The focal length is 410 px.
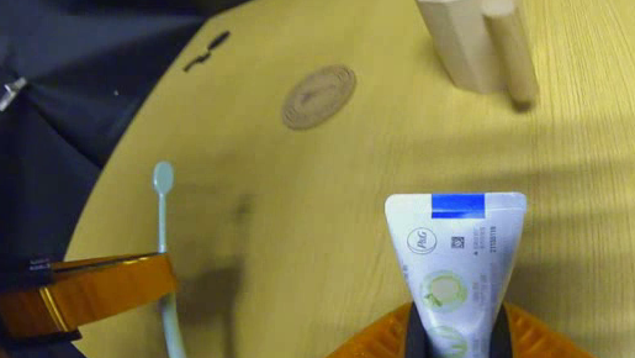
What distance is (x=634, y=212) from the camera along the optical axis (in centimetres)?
16.7

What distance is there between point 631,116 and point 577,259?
0.120 meters

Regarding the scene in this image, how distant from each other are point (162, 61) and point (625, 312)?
946mm

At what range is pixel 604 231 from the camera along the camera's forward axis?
17.5cm

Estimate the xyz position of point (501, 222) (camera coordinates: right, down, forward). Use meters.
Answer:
(0.053, 0.016, 0.107)

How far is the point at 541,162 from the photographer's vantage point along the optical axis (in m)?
0.221

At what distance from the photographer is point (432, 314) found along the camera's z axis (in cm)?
11.7

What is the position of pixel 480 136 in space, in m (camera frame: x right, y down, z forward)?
(0.116, -0.034, 0.263)

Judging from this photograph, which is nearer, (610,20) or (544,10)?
(610,20)

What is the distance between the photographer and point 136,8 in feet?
2.299

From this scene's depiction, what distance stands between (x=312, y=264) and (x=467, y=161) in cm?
14.2

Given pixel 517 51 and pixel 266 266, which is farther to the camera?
pixel 266 266

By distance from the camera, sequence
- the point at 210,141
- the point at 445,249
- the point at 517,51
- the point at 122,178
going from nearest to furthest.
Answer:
1. the point at 445,249
2. the point at 517,51
3. the point at 210,141
4. the point at 122,178

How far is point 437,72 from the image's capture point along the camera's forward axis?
1.081 feet

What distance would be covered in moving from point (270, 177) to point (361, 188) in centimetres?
11.0

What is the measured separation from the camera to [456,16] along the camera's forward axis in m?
0.237

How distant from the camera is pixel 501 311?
4.78 inches

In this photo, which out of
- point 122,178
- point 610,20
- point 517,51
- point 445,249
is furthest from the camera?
point 122,178

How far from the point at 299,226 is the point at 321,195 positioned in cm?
3.4

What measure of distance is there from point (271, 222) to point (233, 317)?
99 mm

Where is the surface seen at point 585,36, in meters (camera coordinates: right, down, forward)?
(0.217, -0.135, 0.252)

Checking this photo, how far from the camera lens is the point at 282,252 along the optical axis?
1.031 ft
